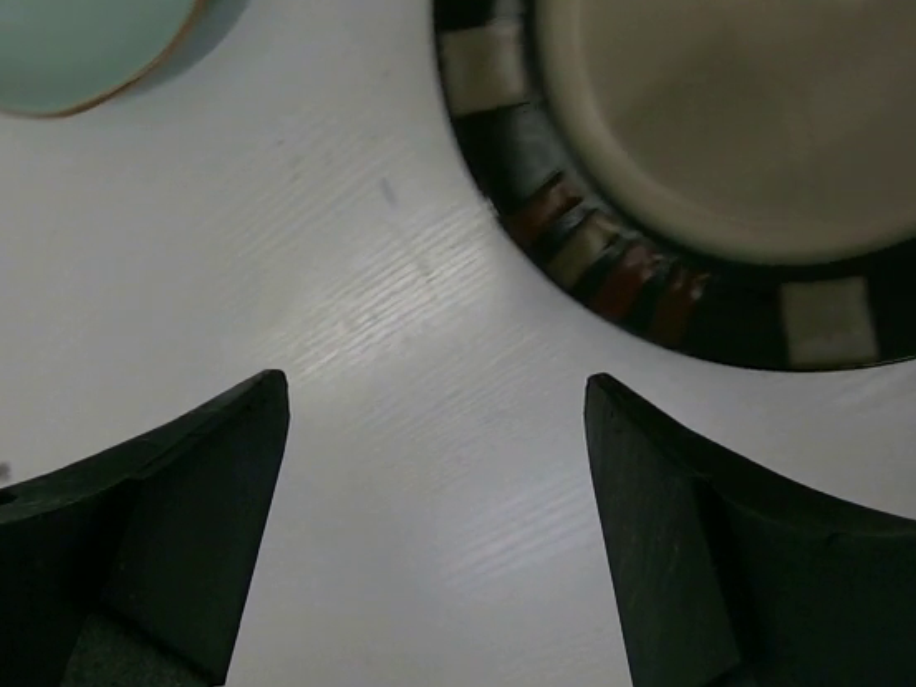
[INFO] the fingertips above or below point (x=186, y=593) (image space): above
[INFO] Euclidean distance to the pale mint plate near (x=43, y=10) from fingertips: 0.242 meters
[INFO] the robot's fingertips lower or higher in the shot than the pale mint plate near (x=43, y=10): lower
